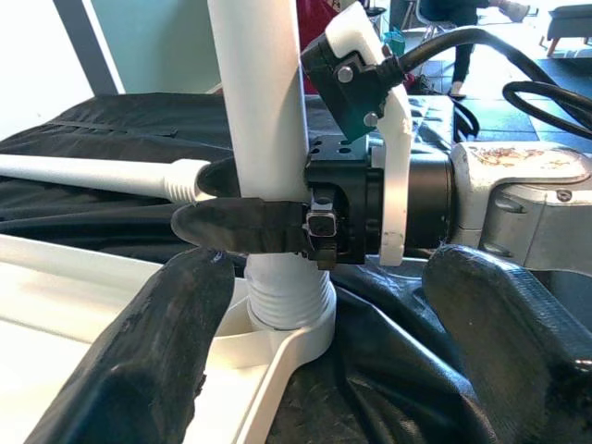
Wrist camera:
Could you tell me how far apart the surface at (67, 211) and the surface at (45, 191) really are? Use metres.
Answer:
Approximately 0.10 metres
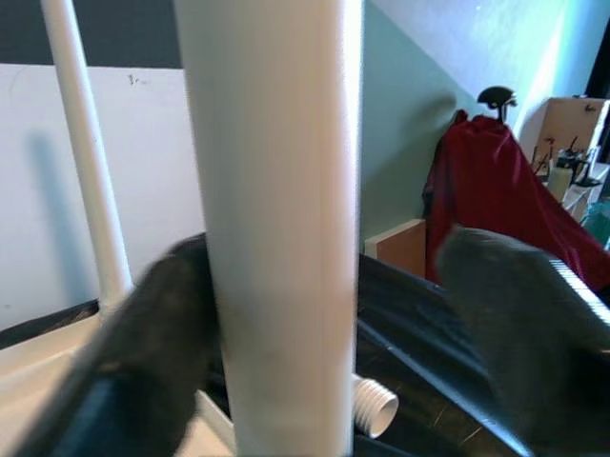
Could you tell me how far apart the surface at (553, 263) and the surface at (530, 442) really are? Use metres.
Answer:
Approximately 0.03 metres
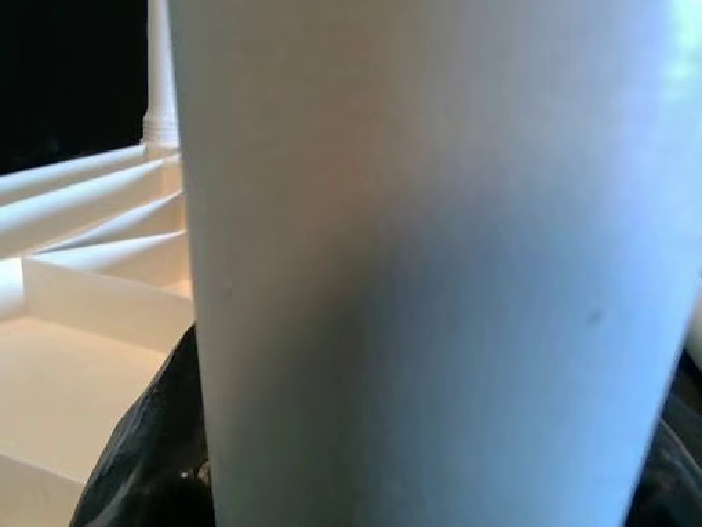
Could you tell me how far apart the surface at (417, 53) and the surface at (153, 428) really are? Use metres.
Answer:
Approximately 0.05 metres
